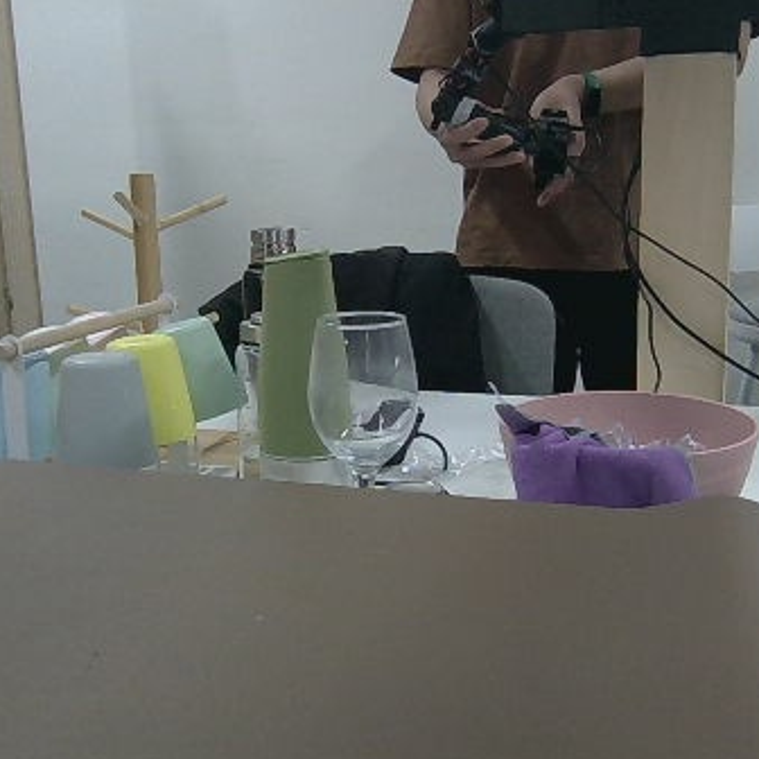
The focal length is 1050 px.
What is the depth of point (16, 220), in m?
2.146
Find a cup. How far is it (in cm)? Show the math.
Location: (102, 419)
Edge pixels: (57, 409), (147, 409)
Apparent size = 147 - 57 = 90 px
Physical size ≈ 6.5 cm
Distance from the camera = focal length · physical size / apparent size = 1050 · 6.5 / 90 = 75.8 cm
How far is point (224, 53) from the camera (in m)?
2.659
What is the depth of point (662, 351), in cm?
116.2
